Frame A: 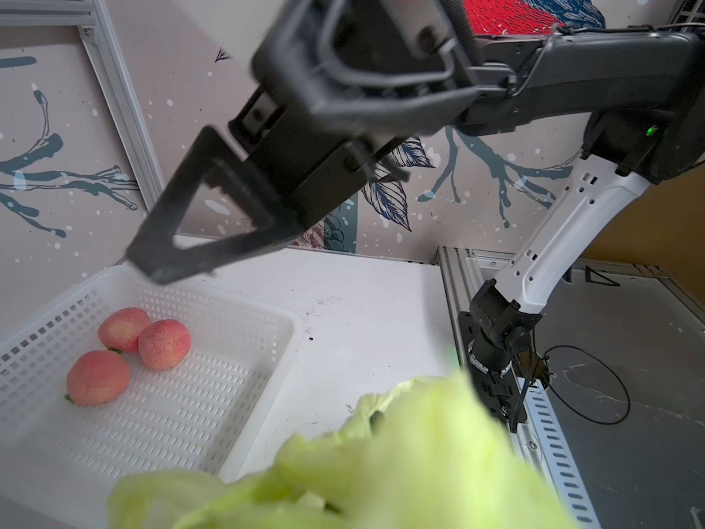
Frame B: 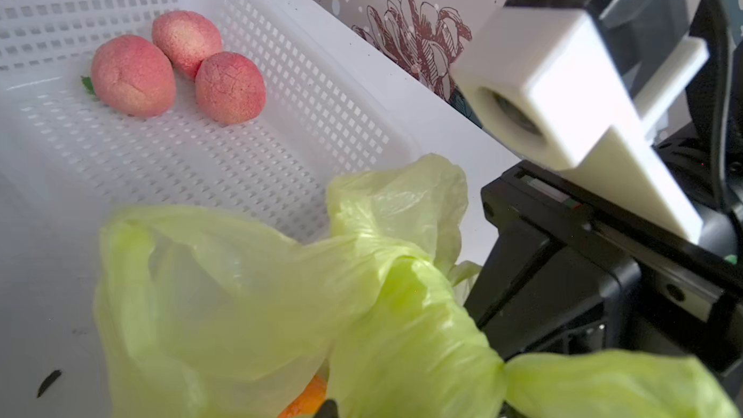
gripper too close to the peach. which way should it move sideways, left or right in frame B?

right

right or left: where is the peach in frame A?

left

